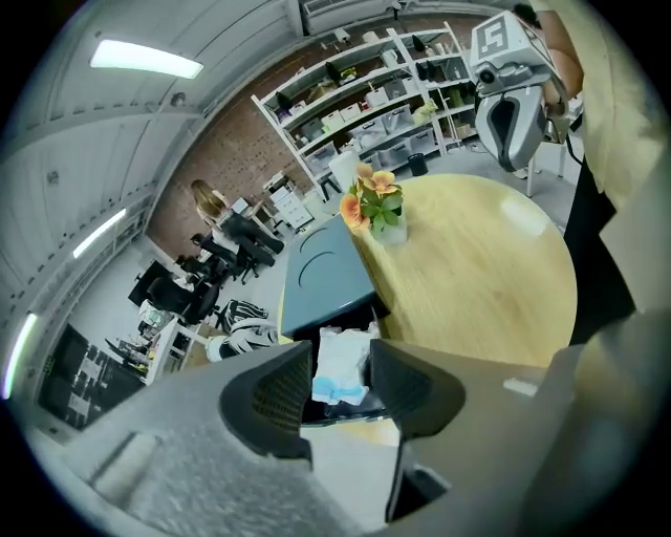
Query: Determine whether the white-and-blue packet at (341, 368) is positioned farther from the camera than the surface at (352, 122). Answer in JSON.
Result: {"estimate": false}
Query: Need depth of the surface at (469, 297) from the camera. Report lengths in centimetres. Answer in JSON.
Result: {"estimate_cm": 17.1}
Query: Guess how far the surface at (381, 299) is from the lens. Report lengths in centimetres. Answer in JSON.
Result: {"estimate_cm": 19.2}
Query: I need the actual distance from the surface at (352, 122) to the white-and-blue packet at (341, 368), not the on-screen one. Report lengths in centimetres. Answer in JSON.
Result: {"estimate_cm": 244.6}
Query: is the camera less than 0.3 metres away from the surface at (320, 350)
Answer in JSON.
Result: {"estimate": true}
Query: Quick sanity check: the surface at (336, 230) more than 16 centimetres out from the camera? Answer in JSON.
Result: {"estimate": true}
